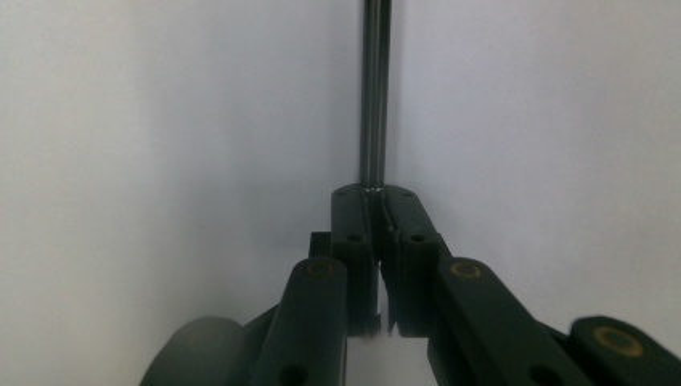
Seen from the camera, pixel column 487, row 26 lies at a depth of 9.6 centimetres.
Pixel column 411, row 214 appears at a camera distance of 7.9 centimetres.
Pixel column 76, row 338 is at a depth of 12.7 centimetres.
The distance of pixel column 675, row 192 from pixel column 97, row 32 is about 17.8 centimetres.
